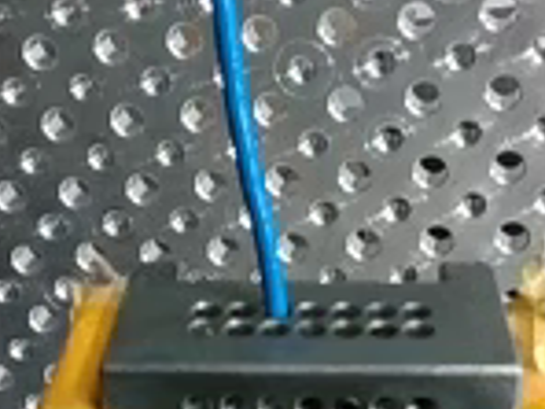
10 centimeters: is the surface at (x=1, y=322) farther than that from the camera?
Yes
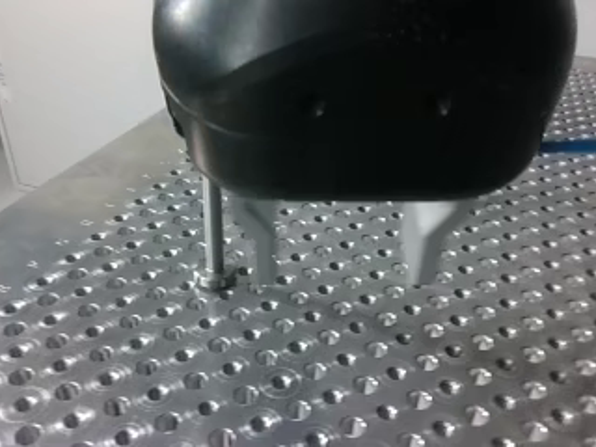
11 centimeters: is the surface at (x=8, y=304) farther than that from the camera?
Yes
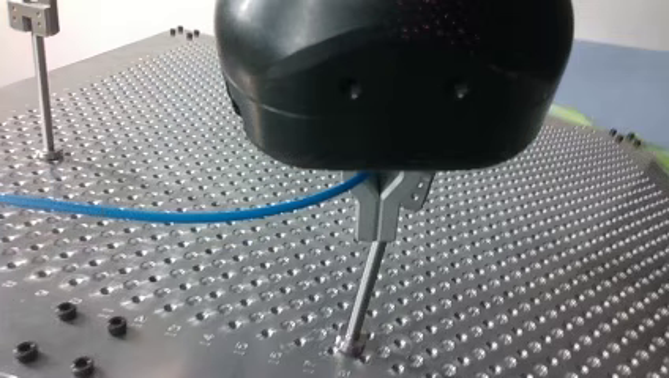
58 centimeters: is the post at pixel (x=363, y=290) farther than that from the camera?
No
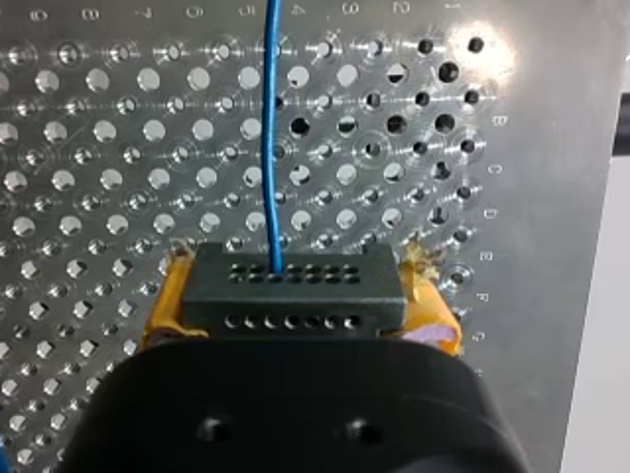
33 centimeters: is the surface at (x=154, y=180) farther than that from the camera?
No
